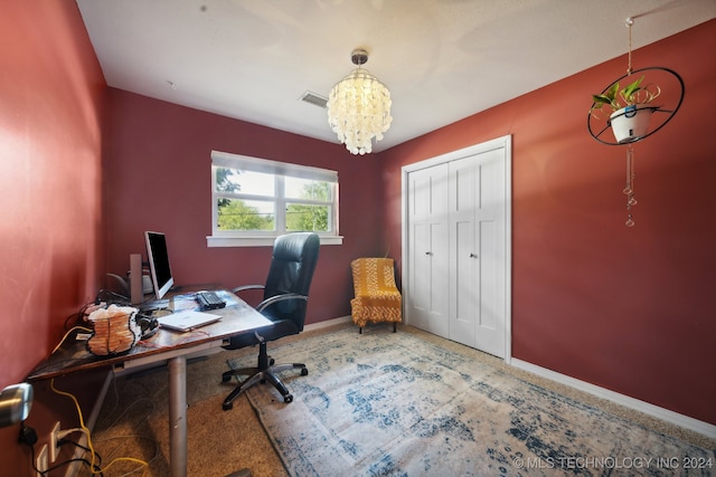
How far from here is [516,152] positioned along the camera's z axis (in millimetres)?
2387

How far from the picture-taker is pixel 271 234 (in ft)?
9.89

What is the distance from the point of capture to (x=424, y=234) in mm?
3254

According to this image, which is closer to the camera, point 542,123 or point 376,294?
point 542,123

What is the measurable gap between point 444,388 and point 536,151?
2112 mm

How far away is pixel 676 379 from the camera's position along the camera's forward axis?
1.63 meters

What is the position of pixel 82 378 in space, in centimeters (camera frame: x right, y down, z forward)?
(-154, 78, 146)

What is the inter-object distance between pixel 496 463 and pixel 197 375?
2.22 metres

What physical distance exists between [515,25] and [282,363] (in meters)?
3.03

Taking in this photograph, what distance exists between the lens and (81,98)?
153 cm

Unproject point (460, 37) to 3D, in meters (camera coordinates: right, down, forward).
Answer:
(0.65, -1.29, 1.67)

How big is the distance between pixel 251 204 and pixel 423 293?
7.54 feet

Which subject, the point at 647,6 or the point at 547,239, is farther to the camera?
the point at 547,239

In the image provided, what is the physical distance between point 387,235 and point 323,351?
179 cm

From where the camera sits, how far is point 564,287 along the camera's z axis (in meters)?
2.10

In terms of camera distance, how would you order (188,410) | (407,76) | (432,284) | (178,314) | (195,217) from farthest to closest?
(432,284)
(195,217)
(407,76)
(188,410)
(178,314)

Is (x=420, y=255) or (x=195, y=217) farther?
(x=420, y=255)

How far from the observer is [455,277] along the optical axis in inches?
114

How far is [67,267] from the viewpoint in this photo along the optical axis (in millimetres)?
1310

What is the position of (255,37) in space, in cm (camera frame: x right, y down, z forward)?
(-66, -129, 168)

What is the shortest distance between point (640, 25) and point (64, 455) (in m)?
3.81

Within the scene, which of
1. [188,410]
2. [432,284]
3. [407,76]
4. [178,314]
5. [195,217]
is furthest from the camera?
[432,284]

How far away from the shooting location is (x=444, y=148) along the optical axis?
2979mm
